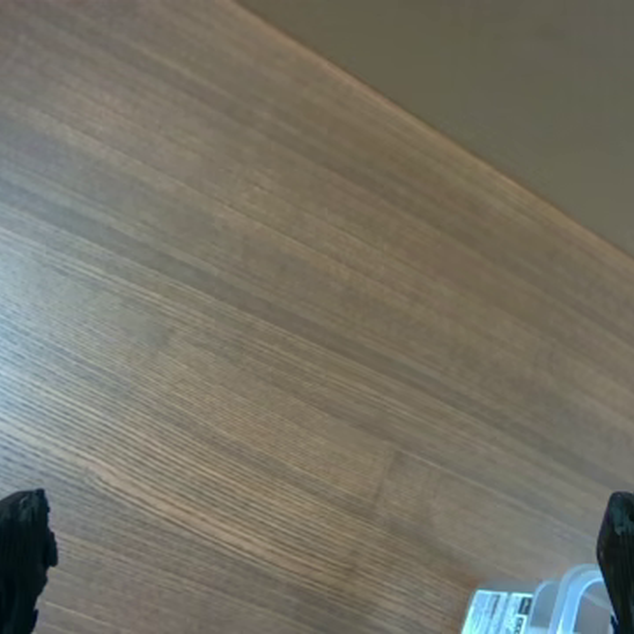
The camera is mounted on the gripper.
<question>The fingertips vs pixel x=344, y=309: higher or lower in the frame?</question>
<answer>lower</answer>
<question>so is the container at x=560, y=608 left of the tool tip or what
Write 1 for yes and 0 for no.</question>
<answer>0</answer>
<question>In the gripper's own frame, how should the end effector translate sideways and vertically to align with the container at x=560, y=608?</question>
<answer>4.5in right / 6.9in down</answer>
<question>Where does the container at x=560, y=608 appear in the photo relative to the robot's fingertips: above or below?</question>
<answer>below</answer>
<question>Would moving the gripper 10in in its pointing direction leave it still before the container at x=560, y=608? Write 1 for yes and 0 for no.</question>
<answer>0</answer>
